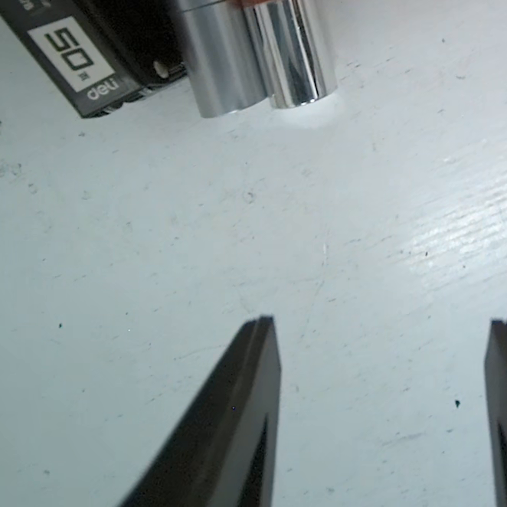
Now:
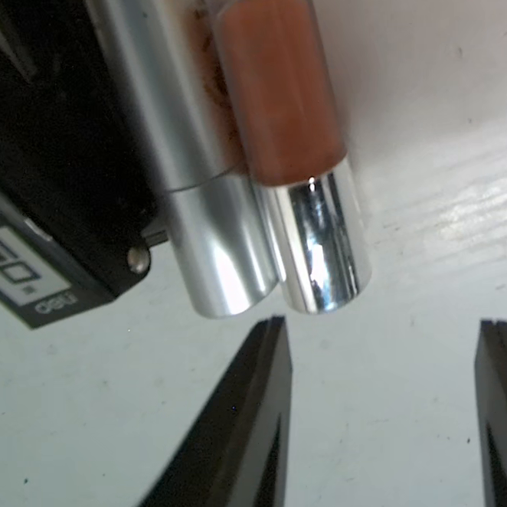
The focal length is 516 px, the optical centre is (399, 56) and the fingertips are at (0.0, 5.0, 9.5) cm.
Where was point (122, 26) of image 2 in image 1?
out of view
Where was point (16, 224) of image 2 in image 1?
[79, 16]
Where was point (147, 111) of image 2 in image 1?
out of view
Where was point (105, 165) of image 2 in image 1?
[134, 3]
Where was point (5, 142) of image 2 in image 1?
out of view
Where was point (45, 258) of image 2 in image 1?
[98, 46]
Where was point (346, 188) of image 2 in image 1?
[312, 15]
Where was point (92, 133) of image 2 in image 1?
out of view
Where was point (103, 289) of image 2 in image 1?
[137, 81]
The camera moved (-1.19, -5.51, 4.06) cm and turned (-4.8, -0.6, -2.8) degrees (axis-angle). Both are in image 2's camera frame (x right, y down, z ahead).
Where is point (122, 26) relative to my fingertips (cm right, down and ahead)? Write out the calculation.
In image 1: out of view, so can't triangulate
Depth ≈ 10.5 cm
Right of the camera = (x − centre x) × depth ÷ focal length = (122 − 399) × 10.5 ÷ 516 = -5.6 cm
Down from the camera = (y − centre y) × depth ÷ focal length = (26 − 56) × 10.5 ÷ 516 = -0.6 cm
Offset = (right, down, depth) − fingertips = (-5.6, -0.6, 10.5) − (0.0, 5.0, 9.5) = (-5.6, -5.6, 1.0) cm
Is that point where the fingertips would close? no
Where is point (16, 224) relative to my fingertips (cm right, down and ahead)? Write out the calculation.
In image 1: (79, 16)
Lens distortion: small
Without the rotation = (79, 16) rotated by (4.8, 0.6, 2.8) degrees = (86, -43)
Shift in y = -43 − 224 = -267 px
Pixels from centre = -43 − 56 = -99 px
Depth = (focal length × move down − pixels from centre × move ahead) ÷ shift = (516 × (-5.51) − (-99) × 4.06) ÷ (-267) = (-2843.16 − (-401.94)) ÷ (-267) = -2441.22 ÷ (-267) = 9.1 cm
Right of the camera ≈ -6.8 cm
Down from the camera ≈ 2.8 cm
Offset = (right, down, depth) − fingertips = (-6.8, 2.8, 9.1) − (0.0, 5.0, 9.5) = (-6.8, -2.2, -0.4) cm
Is that point where the fingertips would close? no
